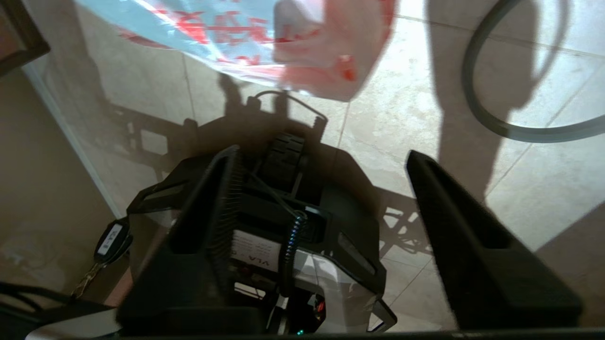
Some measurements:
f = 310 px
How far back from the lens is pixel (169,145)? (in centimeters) 73.7 cm.
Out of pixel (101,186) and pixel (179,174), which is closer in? Pixel (179,174).
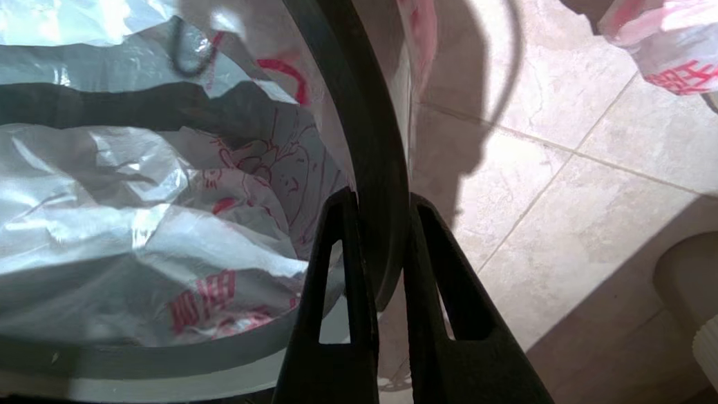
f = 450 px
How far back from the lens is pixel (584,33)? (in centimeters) 40.0 cm.
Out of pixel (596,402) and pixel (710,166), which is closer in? Pixel (710,166).
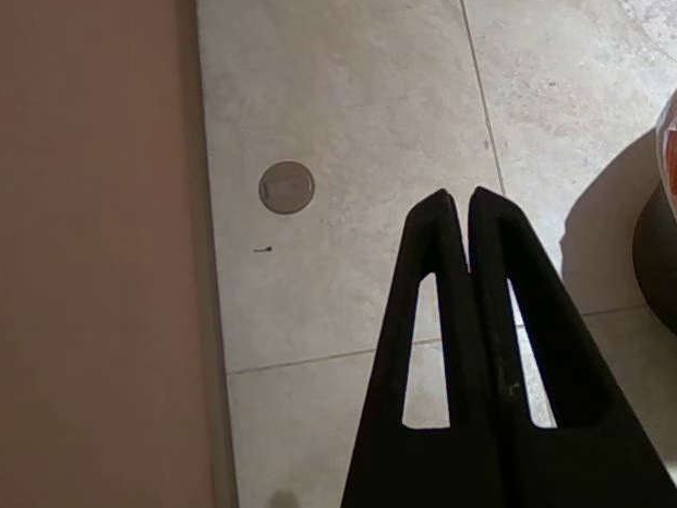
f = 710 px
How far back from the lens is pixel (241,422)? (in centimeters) 67.7 cm.
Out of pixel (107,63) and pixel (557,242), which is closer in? Pixel (107,63).
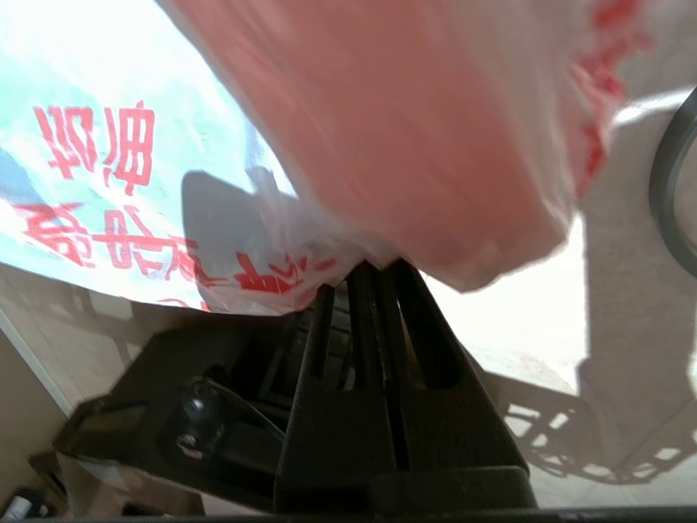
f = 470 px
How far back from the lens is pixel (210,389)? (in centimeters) 37.5 cm.
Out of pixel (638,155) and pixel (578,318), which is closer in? Pixel (638,155).
